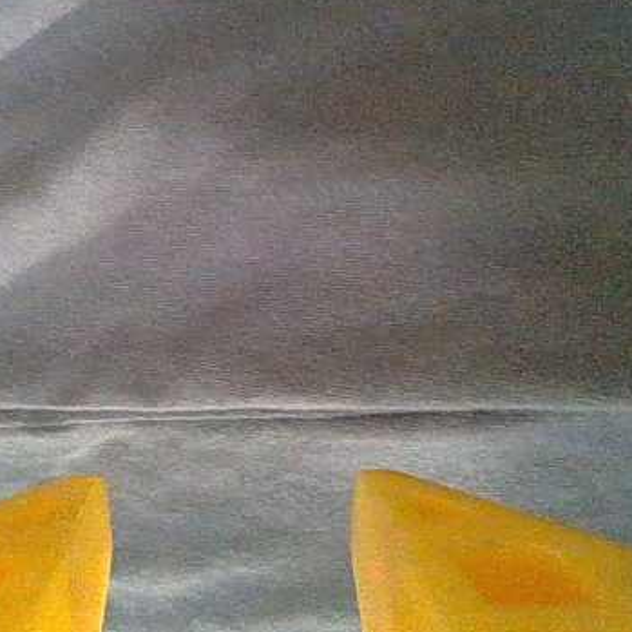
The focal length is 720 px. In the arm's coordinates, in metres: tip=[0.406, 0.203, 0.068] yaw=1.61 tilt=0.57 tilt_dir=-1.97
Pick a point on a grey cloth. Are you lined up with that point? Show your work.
Grey cloth: at (218, 158)
Where the gripper would land: (365, 369)
Offset right in the image ≈ -0.029 m
Offset up in the image ≈ 0.039 m
Image right, in the arm's axes = (cos(yaw), sin(yaw)) = (cos(1.61), sin(1.61)) = (-0.039, 0.999)
Image up, in the arm's axes = (-sin(yaw), cos(yaw)) = (-0.999, -0.039)
Move = offset right · image right + offset up · image up = -0.029 · (-0.039, 0.999) + 0.039 · (-0.999, -0.039) = (-0.038, -0.030) m
Goal = tip + move = (0.406, 0.203) + (-0.038, -0.030) = (0.368, 0.173) m
Distance to move = √((-0.038)² + (-0.030)²) = 0.048 m
Lined up (within 0.02 m)? 0.048 ≥ 0.02, so no
